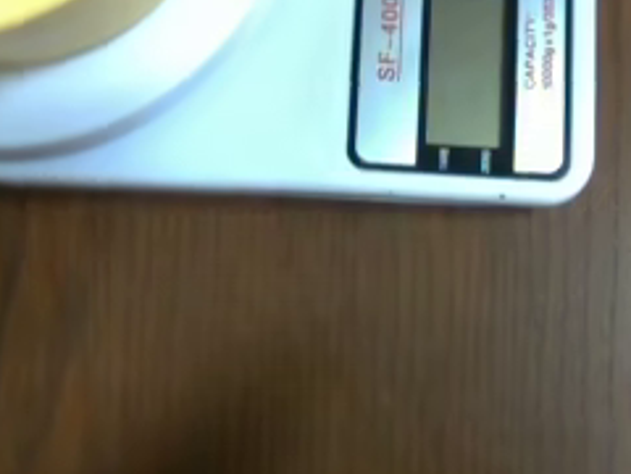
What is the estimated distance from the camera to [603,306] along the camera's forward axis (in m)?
0.22

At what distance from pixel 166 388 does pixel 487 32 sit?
126 millimetres

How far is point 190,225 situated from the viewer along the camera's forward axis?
0.24 meters

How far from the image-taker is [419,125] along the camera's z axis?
213 mm

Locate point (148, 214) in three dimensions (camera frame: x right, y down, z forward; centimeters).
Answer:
(-4.6, -0.6, 24.1)

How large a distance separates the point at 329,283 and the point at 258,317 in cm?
2.1

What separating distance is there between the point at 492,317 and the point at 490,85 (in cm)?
6.0

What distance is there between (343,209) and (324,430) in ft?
0.19

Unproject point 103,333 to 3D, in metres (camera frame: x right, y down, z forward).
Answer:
(-0.058, 0.026, 0.239)

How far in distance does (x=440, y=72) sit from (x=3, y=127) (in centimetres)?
10.9

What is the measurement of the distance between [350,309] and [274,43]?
7.2 cm

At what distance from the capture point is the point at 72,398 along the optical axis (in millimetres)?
238

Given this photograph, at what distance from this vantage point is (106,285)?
0.24 meters

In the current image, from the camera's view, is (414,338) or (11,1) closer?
(11,1)

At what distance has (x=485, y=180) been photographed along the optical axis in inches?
8.29

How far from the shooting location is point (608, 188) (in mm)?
223

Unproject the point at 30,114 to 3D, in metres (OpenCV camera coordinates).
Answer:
(-0.069, -0.030, 0.212)

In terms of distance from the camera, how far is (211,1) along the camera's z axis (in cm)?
21.2

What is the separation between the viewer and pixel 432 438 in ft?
0.73
